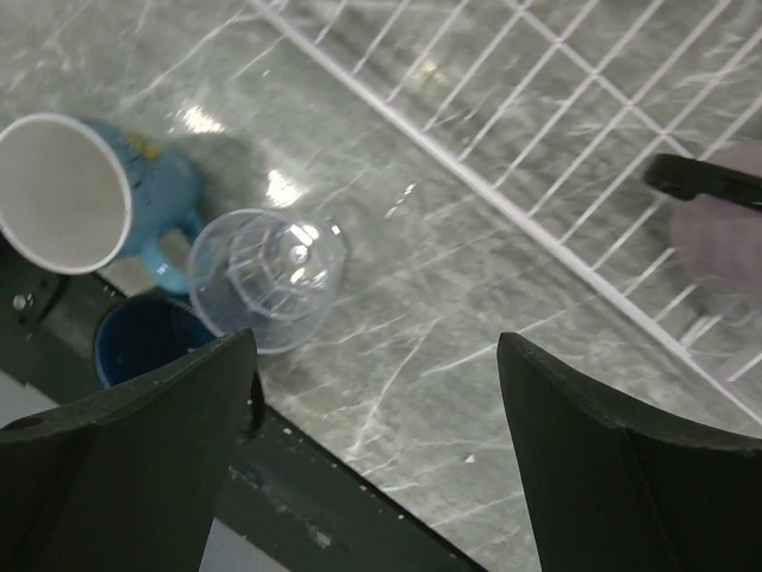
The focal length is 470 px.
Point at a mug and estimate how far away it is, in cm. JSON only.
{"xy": [91, 197], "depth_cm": 28.8}
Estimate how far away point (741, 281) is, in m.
0.219
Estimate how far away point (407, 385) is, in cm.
36.5
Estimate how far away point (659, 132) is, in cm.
30.0
